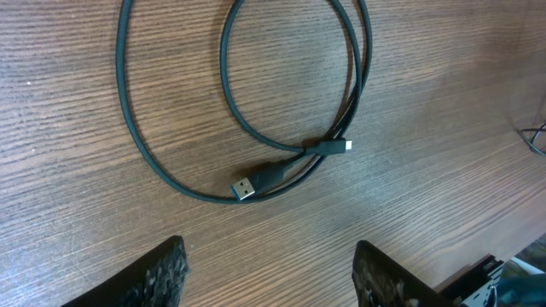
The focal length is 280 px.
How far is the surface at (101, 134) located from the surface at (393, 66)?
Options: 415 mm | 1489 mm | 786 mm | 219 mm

219 mm

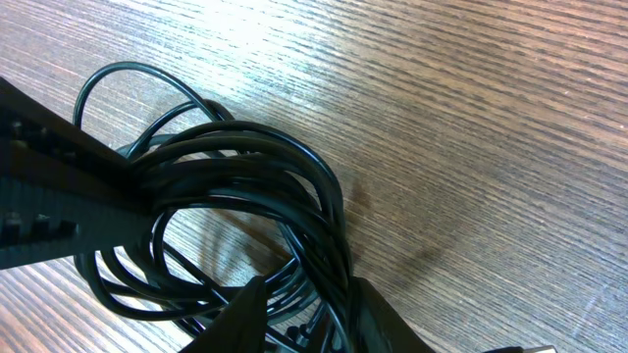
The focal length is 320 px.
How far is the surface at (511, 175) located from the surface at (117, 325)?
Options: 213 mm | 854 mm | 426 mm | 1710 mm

213 mm

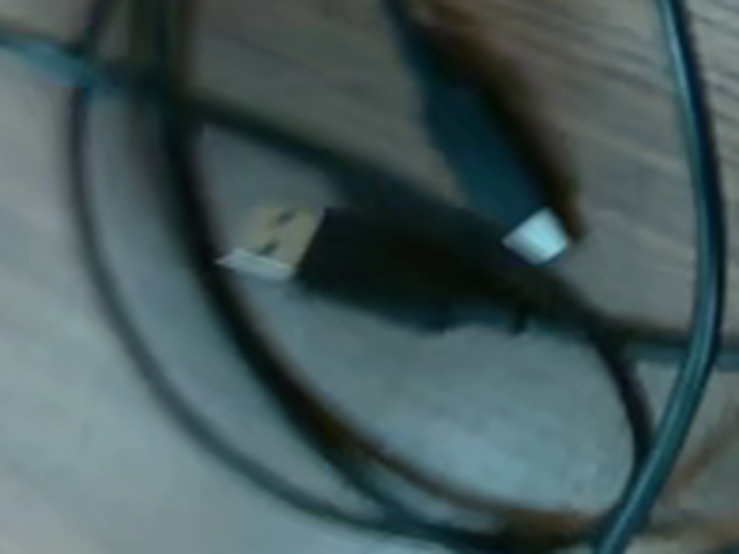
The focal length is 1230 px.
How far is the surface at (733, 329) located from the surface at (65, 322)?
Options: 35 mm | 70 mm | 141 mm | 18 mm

141 mm

